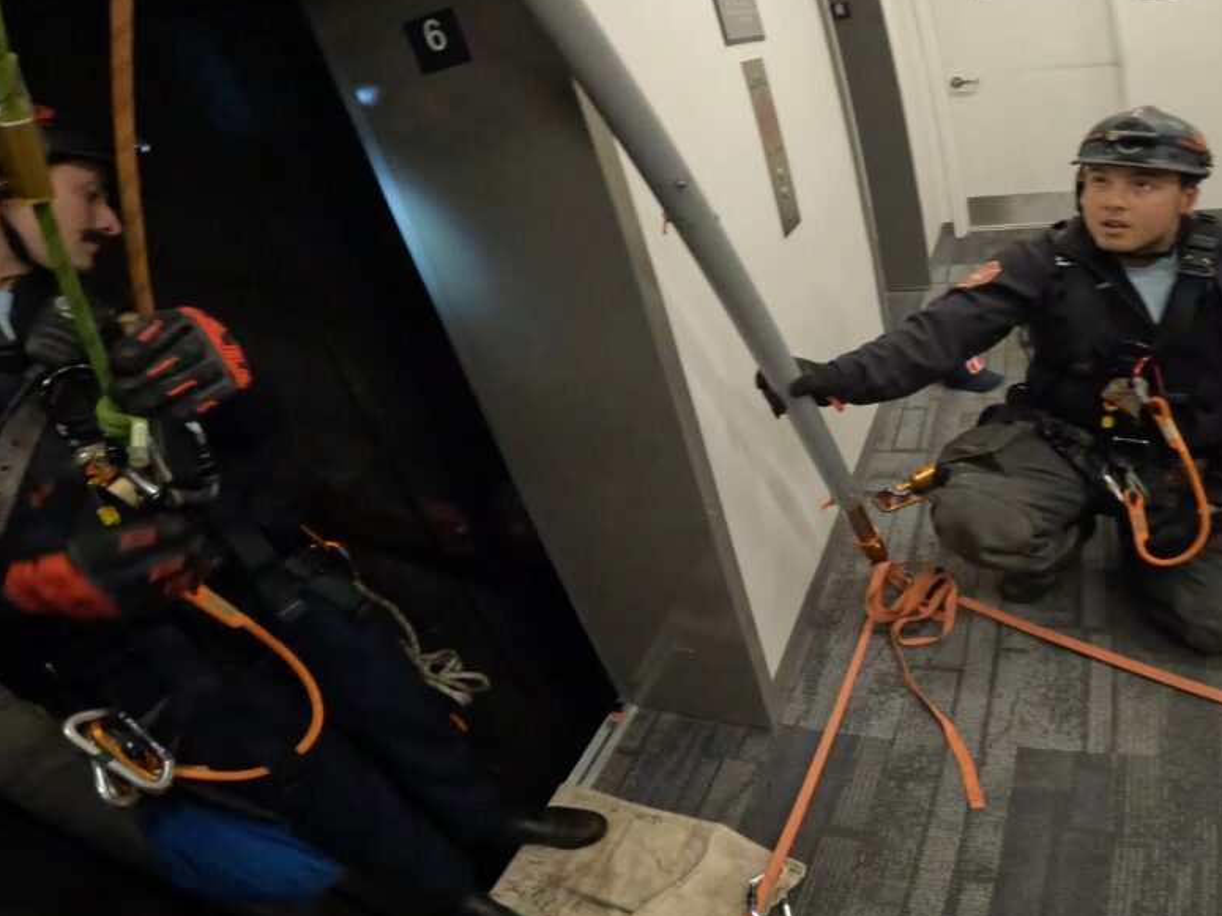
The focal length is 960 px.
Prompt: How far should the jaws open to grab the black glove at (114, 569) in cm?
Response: 10 cm

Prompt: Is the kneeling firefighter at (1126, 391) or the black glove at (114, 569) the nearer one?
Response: the black glove

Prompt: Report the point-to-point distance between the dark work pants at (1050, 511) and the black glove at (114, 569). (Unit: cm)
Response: 150 cm

